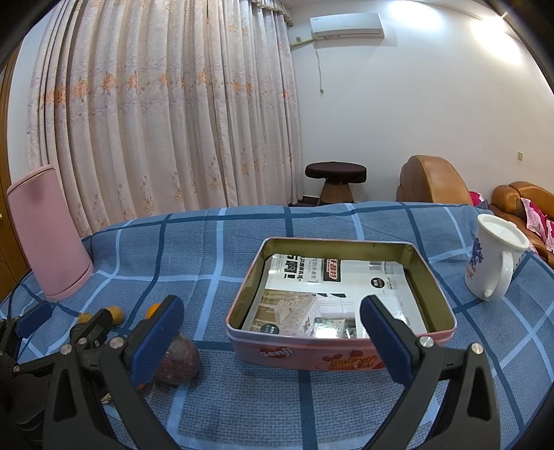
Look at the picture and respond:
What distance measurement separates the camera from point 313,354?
14.2cm

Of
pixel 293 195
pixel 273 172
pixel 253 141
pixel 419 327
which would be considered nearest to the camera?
pixel 419 327

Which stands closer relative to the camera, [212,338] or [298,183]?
[212,338]

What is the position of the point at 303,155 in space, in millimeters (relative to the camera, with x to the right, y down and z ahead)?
(402, -1005, 2454)

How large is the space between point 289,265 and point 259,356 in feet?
0.468

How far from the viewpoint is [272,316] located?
216 mm

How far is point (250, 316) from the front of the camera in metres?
0.214

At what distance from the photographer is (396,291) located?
22.3 centimetres

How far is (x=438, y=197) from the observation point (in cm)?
83.9

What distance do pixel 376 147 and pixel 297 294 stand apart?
238.1 cm

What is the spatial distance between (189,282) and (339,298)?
0.197 m

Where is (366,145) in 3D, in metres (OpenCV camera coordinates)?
(1.090, -1.031, 2.065)

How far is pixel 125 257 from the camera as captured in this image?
315 mm

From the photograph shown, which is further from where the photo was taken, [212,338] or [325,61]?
[325,61]

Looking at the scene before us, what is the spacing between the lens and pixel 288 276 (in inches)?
10.54

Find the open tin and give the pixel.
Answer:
(346, 357)

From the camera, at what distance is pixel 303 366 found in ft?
0.502

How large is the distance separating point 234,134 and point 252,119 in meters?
0.342
